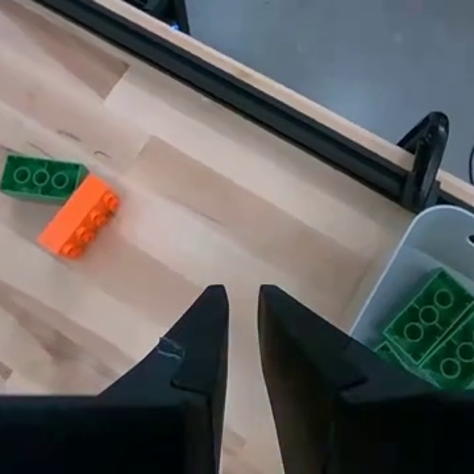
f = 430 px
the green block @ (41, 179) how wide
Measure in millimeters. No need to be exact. 34
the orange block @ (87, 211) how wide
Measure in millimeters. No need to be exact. 34
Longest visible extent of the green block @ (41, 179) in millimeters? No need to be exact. 62
